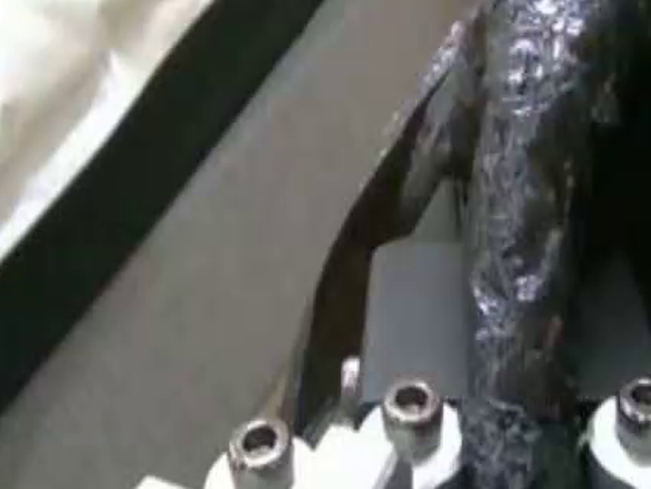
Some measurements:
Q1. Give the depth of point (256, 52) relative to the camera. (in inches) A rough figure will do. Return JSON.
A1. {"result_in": 29}

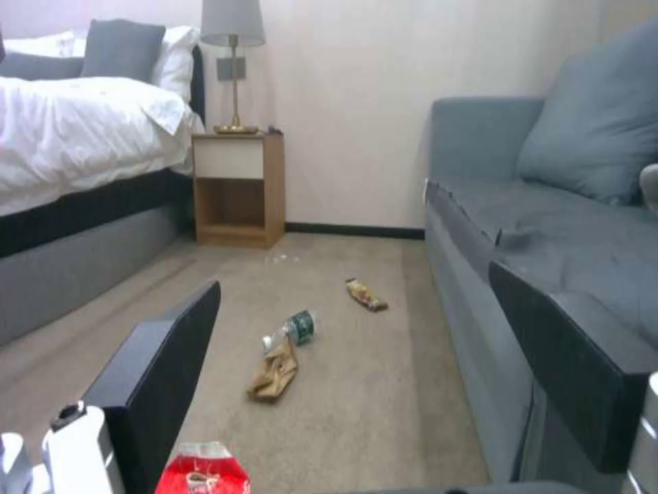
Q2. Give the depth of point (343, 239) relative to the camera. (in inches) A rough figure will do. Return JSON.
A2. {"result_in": 75}

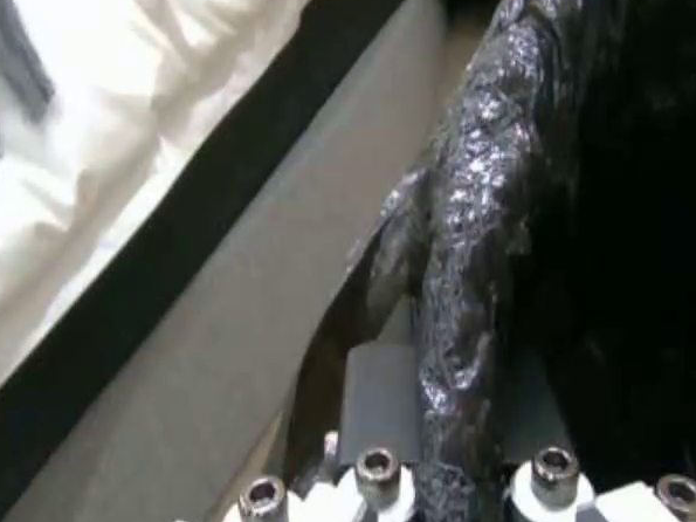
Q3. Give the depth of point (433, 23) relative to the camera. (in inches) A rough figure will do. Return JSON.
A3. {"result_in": 49}

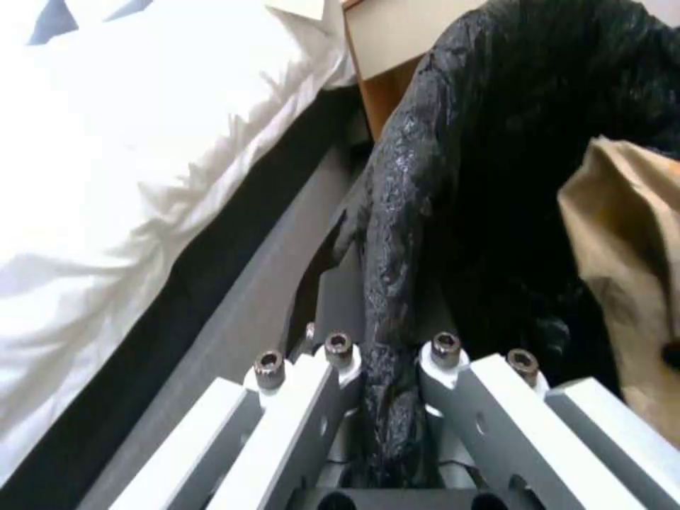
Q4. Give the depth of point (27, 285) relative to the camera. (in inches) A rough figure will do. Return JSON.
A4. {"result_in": 14}

